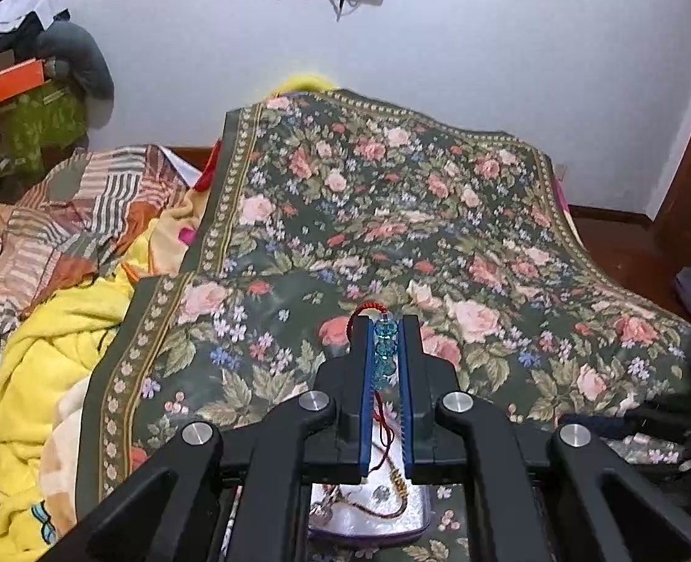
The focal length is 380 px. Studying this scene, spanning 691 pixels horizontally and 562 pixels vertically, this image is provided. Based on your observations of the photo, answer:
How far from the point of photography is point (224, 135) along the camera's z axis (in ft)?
2.022

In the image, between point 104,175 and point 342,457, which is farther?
point 104,175

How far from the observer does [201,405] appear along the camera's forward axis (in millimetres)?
263

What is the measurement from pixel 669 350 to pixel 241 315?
438mm

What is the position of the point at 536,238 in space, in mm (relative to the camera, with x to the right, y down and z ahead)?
(377, -77, 681)

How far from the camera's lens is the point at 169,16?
42.84 inches

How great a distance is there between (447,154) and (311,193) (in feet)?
1.027

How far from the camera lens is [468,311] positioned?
0.357 metres

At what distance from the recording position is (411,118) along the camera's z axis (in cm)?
77.9

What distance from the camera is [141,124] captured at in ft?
4.530

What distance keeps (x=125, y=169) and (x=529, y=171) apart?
101.0cm

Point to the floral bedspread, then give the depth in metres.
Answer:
(400, 230), 0.520 metres

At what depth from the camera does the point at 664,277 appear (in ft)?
4.800

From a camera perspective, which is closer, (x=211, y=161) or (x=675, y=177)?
(x=211, y=161)

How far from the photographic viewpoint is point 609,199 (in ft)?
5.787

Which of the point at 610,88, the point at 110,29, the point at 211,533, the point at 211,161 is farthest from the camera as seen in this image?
the point at 610,88

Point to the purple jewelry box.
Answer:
(369, 517)

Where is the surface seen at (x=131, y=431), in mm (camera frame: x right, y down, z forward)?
(-164, 118, 239)

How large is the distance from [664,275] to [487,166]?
1.563m

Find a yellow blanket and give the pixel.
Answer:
(42, 366)
